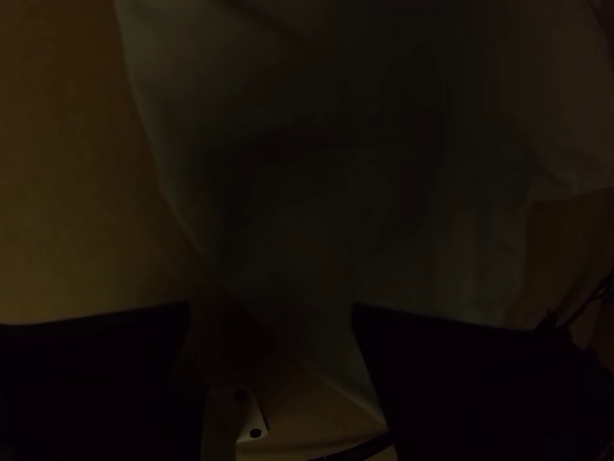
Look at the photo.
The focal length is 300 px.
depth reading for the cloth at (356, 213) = 5.7 in
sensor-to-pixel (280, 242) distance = 5.5 in
